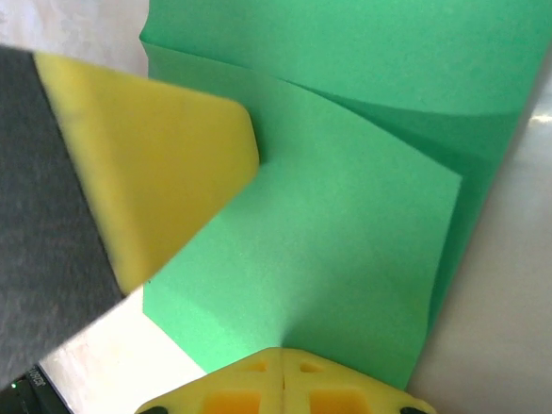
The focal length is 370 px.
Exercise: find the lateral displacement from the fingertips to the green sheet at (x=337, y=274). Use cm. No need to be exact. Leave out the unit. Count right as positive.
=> +1
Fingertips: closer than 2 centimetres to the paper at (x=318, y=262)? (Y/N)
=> N
